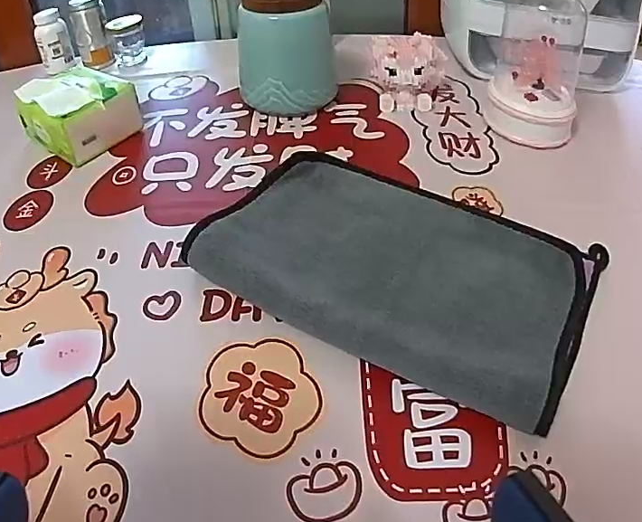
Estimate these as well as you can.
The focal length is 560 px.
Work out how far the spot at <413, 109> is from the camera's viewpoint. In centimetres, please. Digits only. 62.1
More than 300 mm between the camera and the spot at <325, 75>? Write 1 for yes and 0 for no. 1
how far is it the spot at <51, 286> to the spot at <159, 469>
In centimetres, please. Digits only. 20.6
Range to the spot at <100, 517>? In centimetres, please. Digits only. 29.3
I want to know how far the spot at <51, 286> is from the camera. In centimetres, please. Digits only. 43.3
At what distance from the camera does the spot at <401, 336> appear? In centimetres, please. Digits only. 37.2
